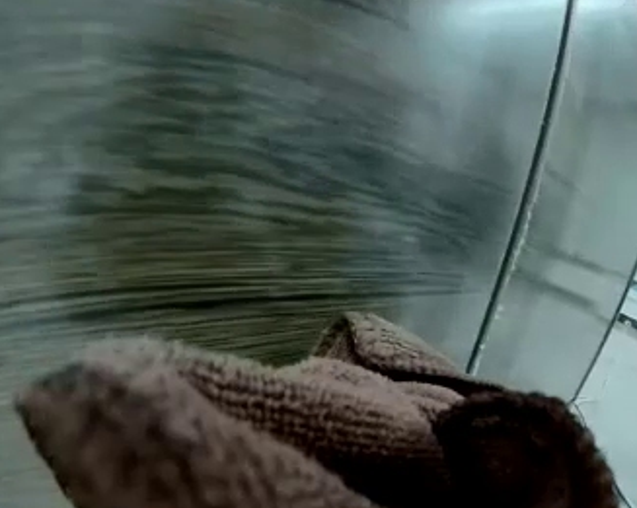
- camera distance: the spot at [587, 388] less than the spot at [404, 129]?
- No.
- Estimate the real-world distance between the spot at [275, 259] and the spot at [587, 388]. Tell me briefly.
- They're about 124.5 cm apart.
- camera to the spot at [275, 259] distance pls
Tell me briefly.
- Approximately 7.9 cm.
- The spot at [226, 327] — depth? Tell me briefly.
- About 9.7 cm.
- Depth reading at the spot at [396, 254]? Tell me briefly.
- Around 9.6 cm.
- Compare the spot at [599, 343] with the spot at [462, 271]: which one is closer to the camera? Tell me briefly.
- That's the spot at [462, 271].
